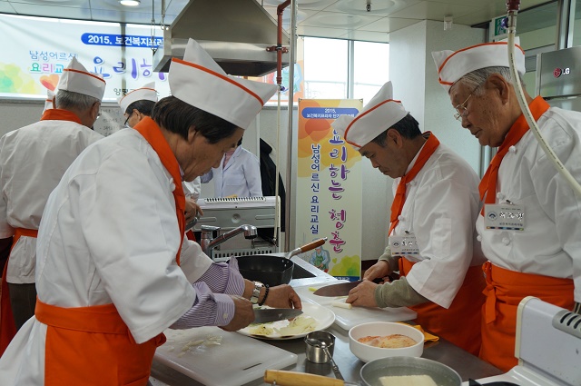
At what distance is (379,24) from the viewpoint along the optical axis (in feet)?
18.4

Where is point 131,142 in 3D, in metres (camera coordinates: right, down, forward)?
(-0.39, -0.12, 1.20)

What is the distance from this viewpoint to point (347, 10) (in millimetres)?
4906

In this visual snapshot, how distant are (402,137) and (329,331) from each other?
90cm

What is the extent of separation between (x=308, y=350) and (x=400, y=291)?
1.74 ft

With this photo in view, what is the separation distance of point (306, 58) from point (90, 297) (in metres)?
5.66

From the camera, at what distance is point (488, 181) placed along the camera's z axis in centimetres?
177

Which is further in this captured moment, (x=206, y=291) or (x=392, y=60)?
(x=392, y=60)

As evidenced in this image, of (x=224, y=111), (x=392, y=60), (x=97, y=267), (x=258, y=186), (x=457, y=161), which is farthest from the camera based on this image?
(x=392, y=60)

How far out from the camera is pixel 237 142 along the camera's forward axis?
1.38 meters

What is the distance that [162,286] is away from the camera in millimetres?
1073

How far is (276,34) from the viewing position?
2428 millimetres

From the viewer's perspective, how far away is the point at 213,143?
1.31 meters

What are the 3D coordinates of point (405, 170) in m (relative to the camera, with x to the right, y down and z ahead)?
(0.49, -0.10, 2.13)

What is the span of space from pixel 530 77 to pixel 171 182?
5.12 m

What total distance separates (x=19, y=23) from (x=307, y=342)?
5338mm

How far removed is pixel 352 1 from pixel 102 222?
160 inches

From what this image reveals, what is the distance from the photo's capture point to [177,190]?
1290 mm

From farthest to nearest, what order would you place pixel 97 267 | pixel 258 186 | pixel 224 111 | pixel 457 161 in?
pixel 258 186, pixel 457 161, pixel 224 111, pixel 97 267

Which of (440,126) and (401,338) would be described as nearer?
(401,338)

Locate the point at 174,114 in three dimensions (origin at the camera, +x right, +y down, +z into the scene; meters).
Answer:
(-0.30, -0.20, 1.28)

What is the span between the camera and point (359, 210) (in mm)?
5773
